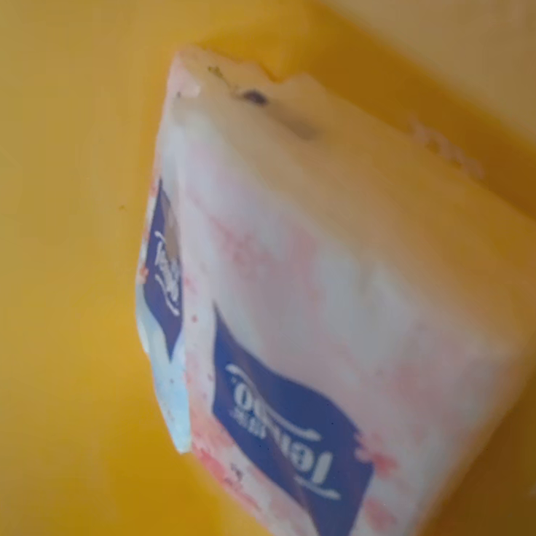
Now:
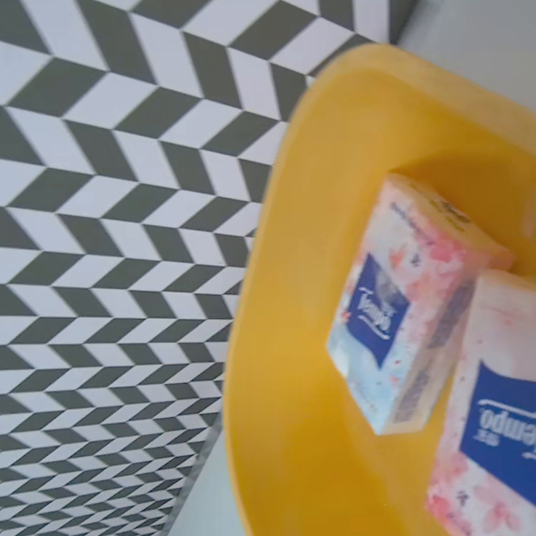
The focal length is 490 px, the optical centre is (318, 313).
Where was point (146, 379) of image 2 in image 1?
out of view
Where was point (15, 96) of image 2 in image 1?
out of view
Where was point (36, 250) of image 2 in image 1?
out of view
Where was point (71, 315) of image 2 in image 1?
out of view
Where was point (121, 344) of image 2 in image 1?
out of view
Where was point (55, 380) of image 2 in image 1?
out of view
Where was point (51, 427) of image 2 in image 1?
out of view
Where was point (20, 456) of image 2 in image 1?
out of view
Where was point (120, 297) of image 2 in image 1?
out of view
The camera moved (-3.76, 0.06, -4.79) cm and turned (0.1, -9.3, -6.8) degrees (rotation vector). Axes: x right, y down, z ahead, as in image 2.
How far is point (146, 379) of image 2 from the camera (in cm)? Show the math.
Same point in image 1: out of view, so can't triangulate
Depth ≈ 34.7 cm
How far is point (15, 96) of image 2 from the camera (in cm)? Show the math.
Same point in image 1: out of view, so can't triangulate
Depth ≈ 17.9 cm
